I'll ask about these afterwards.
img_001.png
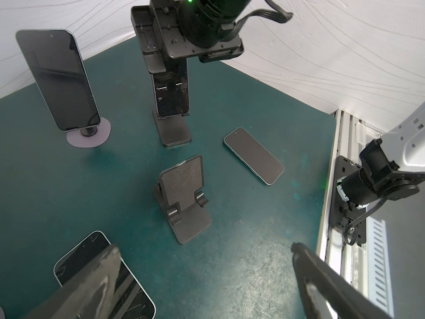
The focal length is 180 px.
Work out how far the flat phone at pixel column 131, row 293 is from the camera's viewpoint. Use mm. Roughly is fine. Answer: It's about 258 mm away.
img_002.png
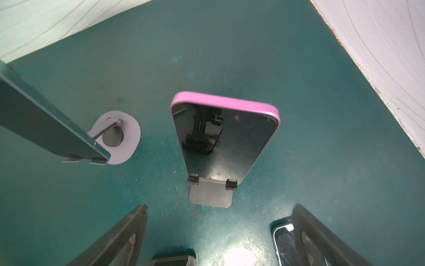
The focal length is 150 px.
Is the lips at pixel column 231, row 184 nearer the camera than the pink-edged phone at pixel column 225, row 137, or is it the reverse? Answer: The pink-edged phone is closer.
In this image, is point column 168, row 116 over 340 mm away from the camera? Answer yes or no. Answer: no
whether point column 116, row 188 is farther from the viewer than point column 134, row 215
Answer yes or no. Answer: yes
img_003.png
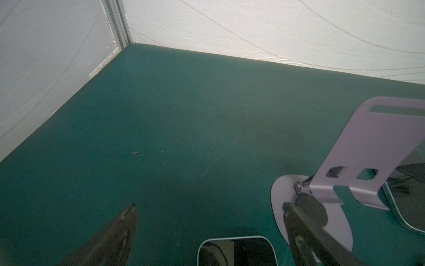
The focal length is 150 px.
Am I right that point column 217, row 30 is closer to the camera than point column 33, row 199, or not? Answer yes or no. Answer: no
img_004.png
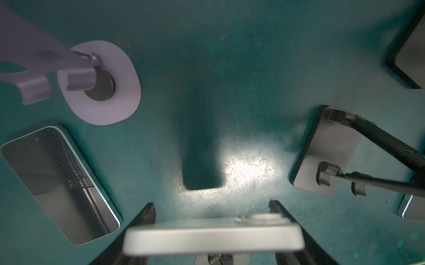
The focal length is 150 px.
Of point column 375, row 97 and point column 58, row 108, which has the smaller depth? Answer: It's point column 58, row 108.
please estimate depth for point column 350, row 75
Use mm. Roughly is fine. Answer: Roughly 195 mm.
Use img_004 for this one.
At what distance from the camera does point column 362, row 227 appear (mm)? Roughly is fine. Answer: I'd say 253 mm.
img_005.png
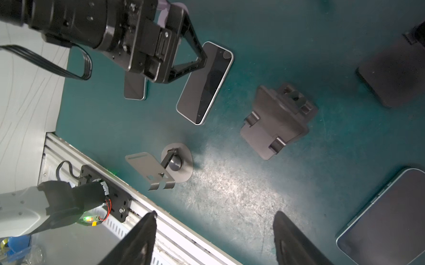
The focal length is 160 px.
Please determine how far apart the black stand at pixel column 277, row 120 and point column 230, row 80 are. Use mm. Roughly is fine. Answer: Looks like 151 mm.
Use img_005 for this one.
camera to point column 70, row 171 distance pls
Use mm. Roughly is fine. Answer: It's 464 mm away.
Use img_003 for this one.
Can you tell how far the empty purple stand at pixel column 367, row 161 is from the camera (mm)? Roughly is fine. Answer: I'd say 116 mm.
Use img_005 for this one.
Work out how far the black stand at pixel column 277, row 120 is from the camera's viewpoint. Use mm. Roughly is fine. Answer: That's 190 mm.
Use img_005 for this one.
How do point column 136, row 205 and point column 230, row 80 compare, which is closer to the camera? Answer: Pretty sure it's point column 230, row 80.
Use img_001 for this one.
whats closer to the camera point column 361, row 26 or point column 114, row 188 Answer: That would be point column 114, row 188.
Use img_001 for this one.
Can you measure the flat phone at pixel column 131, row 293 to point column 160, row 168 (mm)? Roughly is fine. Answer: Somewhere around 196 mm.
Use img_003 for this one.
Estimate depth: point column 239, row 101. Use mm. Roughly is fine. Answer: The camera is 284 mm from point column 239, row 101.
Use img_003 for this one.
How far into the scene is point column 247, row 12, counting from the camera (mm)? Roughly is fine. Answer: Approximately 338 mm.
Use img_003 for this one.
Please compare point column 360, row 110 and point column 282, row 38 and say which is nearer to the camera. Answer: Point column 360, row 110, I think.
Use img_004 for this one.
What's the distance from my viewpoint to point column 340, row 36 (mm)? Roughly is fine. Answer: Point column 340, row 36 sits about 183 mm away.
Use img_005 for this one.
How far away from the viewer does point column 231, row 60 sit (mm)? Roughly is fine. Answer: I'd say 301 mm.
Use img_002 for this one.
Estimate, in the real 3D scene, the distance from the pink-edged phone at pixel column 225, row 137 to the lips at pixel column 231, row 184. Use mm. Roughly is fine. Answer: About 112 mm, straight-line.
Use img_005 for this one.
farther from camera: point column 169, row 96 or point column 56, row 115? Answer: Point column 56, row 115 is more distant.
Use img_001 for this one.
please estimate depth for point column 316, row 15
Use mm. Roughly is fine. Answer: It's about 472 mm away.
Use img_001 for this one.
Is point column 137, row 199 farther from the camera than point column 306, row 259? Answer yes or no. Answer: yes
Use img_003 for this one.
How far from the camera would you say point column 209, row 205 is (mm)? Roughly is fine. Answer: 169 mm from the camera.
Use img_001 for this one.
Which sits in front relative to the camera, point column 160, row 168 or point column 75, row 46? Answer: Looks like point column 75, row 46.
